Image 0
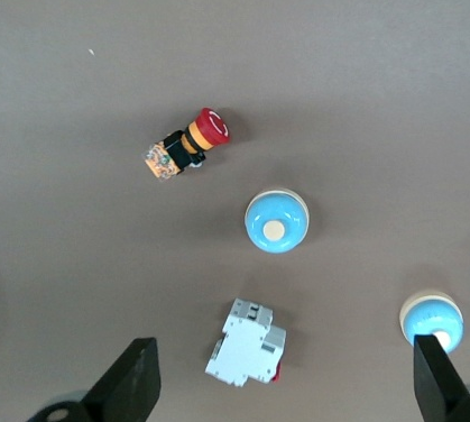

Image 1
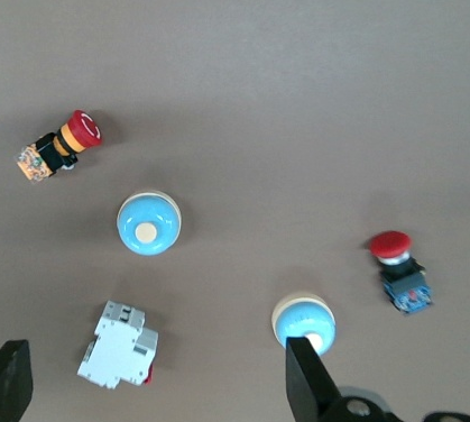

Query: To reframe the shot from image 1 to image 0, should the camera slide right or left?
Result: left
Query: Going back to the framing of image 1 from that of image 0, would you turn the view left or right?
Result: right
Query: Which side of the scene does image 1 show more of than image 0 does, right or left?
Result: right
